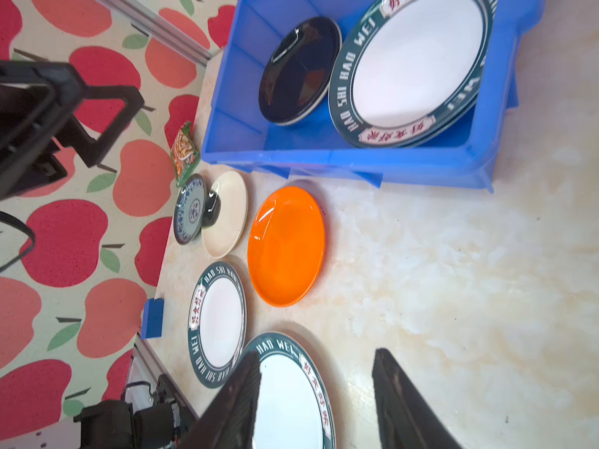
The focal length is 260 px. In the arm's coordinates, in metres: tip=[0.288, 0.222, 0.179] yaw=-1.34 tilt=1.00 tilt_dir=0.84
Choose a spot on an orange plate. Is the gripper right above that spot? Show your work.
Orange plate: pixel (287, 229)
Spot straight below the gripper: (444, 327)
Error right in the image ≈ -0.184 m
Error up in the image ≈ 0.111 m
Image right, in the arm's axes = (cos(yaw), sin(yaw)) = (cos(-1.34), sin(-1.34)) = (0.229, -0.973)
Image up, in the arm's axes = (-sin(yaw), cos(yaw)) = (0.973, 0.229)
Move = error right * image right + error up * image up = -0.184 * (0.229, -0.973) + 0.111 * (0.973, 0.229) = (0.066, 0.204) m
Goal = tip + move = (0.288, 0.222) + (0.066, 0.204) = (0.354, 0.426) m
Length of the move = sqrt(0.066^2 + 0.204^2) = 0.214 m
Lined up (within 0.02 m)? 0.214 >= 0.02, so no
